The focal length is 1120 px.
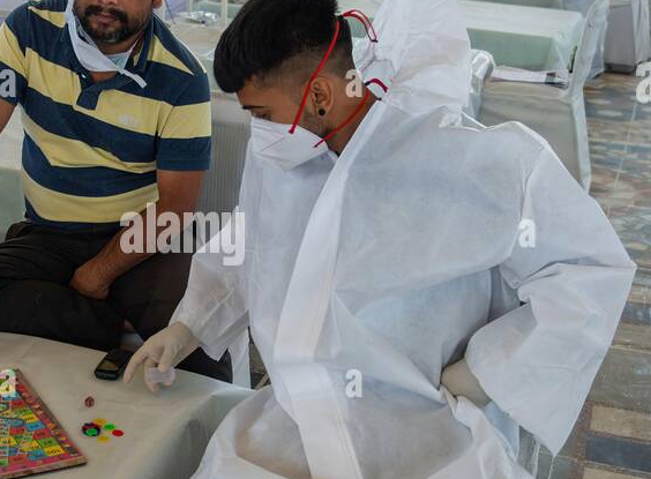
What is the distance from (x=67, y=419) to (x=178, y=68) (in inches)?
32.8

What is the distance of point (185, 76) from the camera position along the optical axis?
229cm

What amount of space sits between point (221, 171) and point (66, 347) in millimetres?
1158

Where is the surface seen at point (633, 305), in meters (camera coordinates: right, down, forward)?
(0.96, 0.21, 3.68)

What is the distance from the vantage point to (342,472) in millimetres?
1587

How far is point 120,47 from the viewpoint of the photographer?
7.37 feet

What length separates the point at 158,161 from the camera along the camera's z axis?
7.59 feet

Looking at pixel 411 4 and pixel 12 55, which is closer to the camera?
pixel 411 4

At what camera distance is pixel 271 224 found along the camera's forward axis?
1.73 meters

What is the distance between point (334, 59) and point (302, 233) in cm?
27

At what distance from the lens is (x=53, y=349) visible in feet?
6.71

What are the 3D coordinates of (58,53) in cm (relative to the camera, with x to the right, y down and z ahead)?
(-55, -39, 230)

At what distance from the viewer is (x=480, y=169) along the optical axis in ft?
5.20

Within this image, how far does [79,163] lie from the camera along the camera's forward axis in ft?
7.66

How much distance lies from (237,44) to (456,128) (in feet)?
1.08

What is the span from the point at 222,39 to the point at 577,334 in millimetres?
651

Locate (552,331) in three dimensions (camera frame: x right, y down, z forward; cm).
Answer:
(30, 13, 156)

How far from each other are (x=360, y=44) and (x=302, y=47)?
0.17m

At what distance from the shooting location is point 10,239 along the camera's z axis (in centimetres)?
239

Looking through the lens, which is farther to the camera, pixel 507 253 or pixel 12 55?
pixel 12 55
